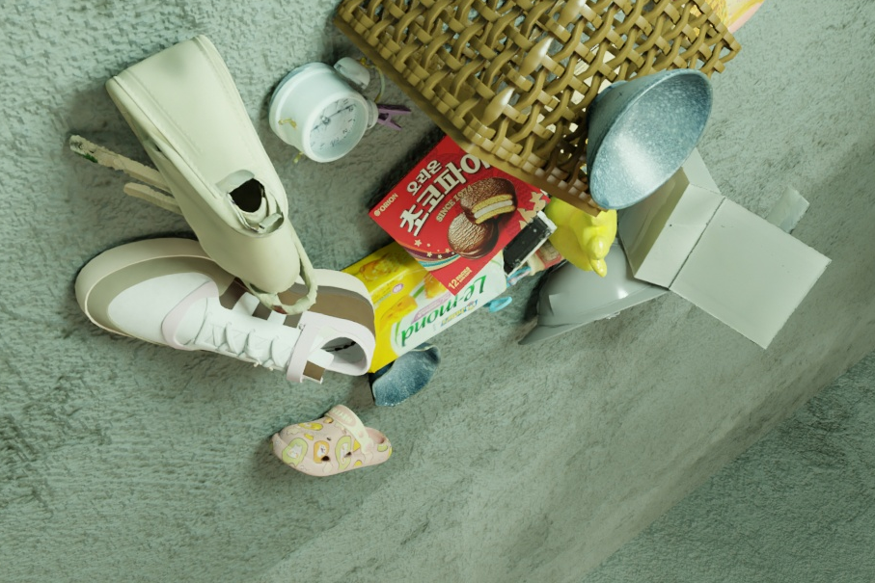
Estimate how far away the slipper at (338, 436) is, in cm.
119.0
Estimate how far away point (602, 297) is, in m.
1.278
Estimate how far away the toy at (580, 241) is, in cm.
117.1
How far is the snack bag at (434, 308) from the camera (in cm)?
109.0
